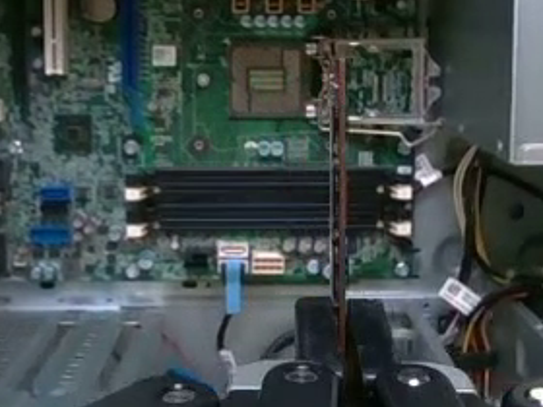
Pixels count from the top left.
The surface at [507, 355] lies at a distance from the surface at [414, 28] of about 0.189 metres.
In the real scene, the surface at [390, 121] and the surface at [328, 351] are separated by 0.291 metres, point to point.
The camera is separated from the surface at [328, 351] by 0.140 metres.
Of the surface at [377, 351] and the surface at [507, 355], the camera is farther from the surface at [507, 355].
The surface at [414, 28] appears at a camera distance of 0.427 metres.
As for the surface at [59, 214] and the surface at [518, 4], the farther away is the surface at [59, 214].
The z-distance from the camera to the surface at [390, 121] is 0.416 metres.
